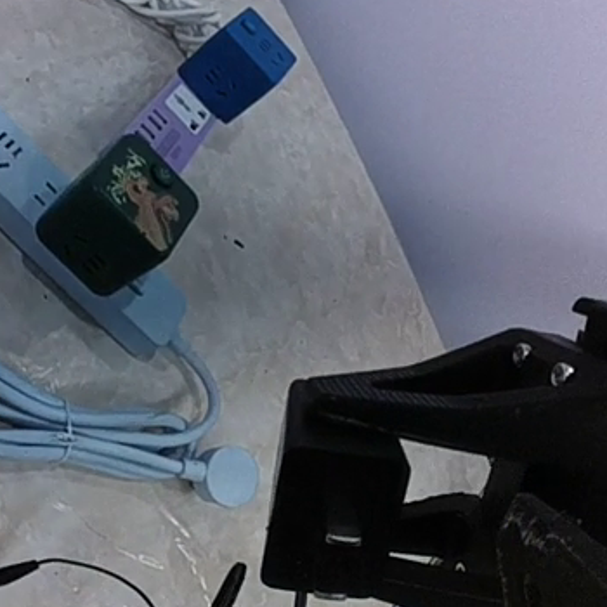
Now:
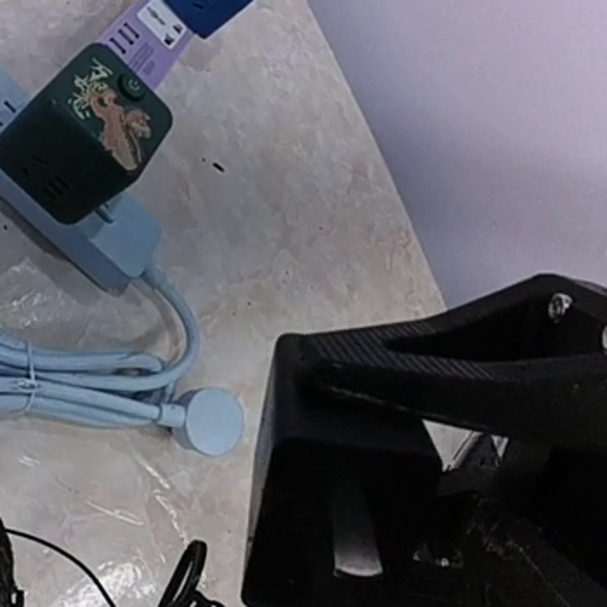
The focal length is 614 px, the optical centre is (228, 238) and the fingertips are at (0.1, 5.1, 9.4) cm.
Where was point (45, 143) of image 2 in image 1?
[86, 224]
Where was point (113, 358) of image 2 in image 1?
[141, 417]
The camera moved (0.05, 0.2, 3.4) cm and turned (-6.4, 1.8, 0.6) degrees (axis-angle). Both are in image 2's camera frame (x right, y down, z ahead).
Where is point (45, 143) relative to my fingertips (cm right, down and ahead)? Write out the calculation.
Same point in image 1: (86, 224)
Lens distortion: too large to triangulate
Estimated depth ≈ 25.6 cm
Right of the camera ≈ -7.9 cm
Down from the camera ≈ -4.1 cm
Offset = (right, down, depth) - fingertips = (-7.9, -4.1, 25.6) - (0.1, 5.1, 9.4) = (-8.0, -9.2, 16.2) cm
Between the fingers? no
